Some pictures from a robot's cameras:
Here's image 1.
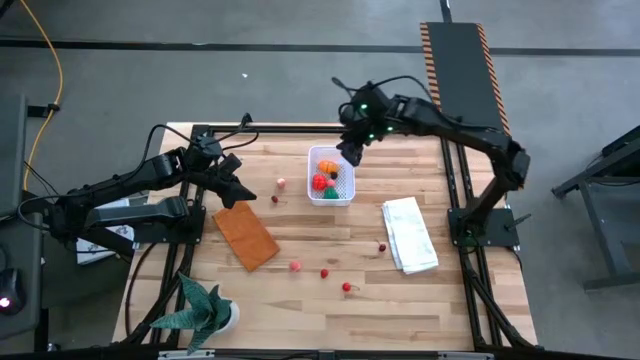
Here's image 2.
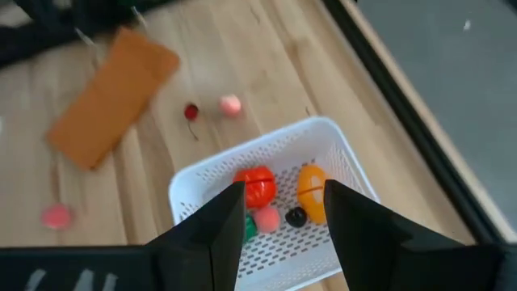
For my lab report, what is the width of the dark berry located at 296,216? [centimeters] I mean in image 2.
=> 2.4 centimetres
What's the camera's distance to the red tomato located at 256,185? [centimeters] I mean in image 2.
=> 30.4 centimetres
